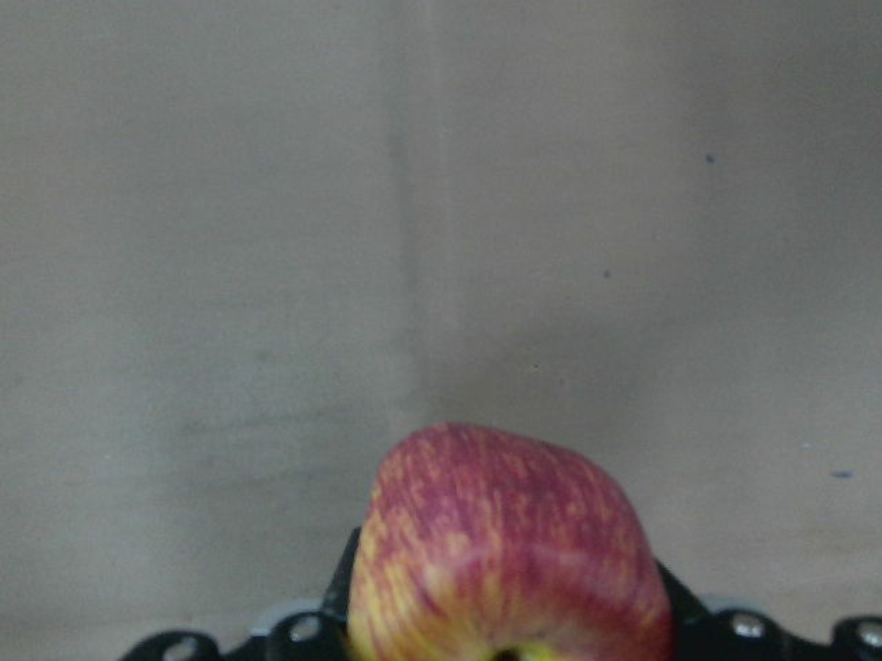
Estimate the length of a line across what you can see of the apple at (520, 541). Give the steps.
Actual span ~ 6.0 cm
Edges: (360, 541), (647, 541)
Span in pixels = 647 - 360 = 287 px
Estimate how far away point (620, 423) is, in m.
0.20
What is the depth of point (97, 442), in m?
0.21
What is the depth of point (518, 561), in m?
0.12
